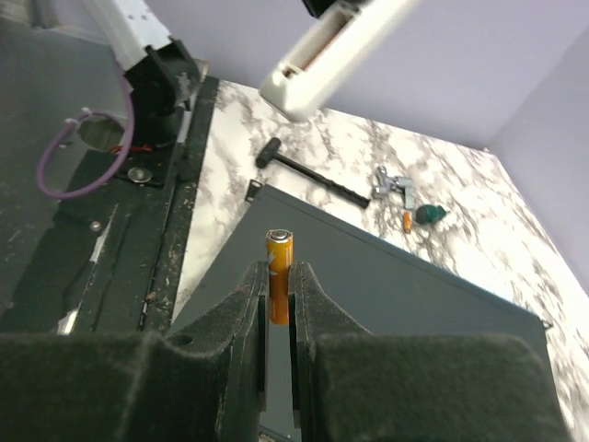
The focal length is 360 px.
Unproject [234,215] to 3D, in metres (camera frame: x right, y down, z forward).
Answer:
(-0.090, -0.011, 0.517)

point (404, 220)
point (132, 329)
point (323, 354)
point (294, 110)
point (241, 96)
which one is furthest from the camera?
point (241, 96)

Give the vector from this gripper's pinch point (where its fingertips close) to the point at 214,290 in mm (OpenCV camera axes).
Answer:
(-80, 51, 232)

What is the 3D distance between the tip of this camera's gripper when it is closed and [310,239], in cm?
32.5

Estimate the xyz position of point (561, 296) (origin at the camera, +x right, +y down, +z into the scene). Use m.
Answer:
(0.470, 0.131, 0.633)

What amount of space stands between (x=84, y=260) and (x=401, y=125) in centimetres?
76.6

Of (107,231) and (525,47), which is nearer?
(107,231)

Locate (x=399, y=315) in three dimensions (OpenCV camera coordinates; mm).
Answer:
(125, 112, 439)

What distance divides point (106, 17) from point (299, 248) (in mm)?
365

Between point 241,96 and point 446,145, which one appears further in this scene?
point 446,145

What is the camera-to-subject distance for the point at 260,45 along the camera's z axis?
0.739 meters

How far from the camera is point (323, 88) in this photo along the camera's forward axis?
0.731ft

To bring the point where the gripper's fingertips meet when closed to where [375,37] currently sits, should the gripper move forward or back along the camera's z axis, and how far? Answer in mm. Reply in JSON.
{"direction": "forward", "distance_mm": 72}

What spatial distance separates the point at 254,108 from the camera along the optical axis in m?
0.711

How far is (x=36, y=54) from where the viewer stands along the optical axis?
0.605 meters

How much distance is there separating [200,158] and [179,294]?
0.810 ft

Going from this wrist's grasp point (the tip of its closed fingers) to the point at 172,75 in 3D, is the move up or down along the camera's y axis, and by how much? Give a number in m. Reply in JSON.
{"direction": "up", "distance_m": 0.206}

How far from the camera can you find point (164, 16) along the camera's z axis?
689 millimetres

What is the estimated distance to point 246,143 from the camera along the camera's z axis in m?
0.632

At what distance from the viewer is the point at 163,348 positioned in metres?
0.033

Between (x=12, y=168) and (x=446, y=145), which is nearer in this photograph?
(x=12, y=168)

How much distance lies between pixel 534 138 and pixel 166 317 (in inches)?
34.58

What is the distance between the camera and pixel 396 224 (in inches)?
24.26

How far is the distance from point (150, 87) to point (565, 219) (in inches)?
31.69

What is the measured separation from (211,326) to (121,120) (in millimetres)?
580

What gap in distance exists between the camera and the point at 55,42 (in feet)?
2.106

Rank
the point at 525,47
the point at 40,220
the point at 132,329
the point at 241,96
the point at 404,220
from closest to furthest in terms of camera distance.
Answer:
the point at 132,329, the point at 40,220, the point at 404,220, the point at 241,96, the point at 525,47
